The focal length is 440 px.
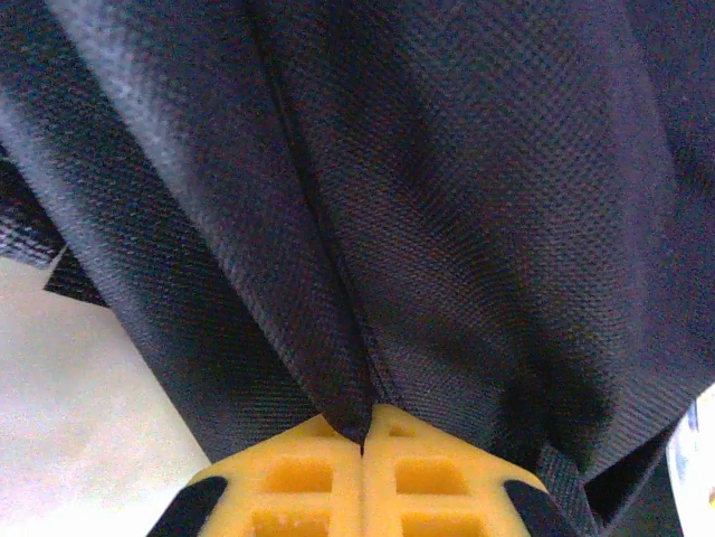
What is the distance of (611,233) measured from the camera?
7.9 cm

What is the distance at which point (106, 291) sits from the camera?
0.083 meters

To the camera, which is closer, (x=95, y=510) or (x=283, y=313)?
(x=283, y=313)

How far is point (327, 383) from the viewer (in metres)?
0.079

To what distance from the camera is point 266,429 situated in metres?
0.096

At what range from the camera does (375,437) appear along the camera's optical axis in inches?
3.03

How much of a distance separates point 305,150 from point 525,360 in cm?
6.6

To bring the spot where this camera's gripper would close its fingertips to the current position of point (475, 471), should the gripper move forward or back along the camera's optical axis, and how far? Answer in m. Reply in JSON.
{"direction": "back", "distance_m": 0.029}

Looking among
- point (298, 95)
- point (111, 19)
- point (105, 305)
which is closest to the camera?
point (111, 19)

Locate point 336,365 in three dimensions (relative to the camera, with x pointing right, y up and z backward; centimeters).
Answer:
(-0.4, -1.7, -7.9)

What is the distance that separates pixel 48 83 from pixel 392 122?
5.7 cm

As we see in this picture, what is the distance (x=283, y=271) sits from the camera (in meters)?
0.072

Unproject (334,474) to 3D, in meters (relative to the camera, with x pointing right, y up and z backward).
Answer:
(-0.003, -0.031, -0.067)

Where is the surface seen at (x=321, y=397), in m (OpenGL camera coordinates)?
(-0.007, -0.023, -0.079)

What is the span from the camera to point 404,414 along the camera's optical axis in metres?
0.087

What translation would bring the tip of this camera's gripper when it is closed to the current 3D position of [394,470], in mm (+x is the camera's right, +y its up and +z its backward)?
(5, -2, 27)

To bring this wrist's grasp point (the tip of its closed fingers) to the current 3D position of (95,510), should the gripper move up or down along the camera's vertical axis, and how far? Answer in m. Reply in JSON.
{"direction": "down", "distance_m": 0.027}

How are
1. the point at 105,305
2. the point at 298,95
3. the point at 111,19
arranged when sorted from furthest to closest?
the point at 105,305 → the point at 298,95 → the point at 111,19

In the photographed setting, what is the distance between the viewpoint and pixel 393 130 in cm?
7.8

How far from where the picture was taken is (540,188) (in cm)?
7.5

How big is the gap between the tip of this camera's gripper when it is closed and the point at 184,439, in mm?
53

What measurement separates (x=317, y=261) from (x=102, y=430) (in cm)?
6.9

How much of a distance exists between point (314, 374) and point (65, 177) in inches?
2.15

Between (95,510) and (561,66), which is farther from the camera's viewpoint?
(95,510)

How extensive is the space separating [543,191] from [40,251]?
9.6cm

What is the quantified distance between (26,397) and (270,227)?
0.067m
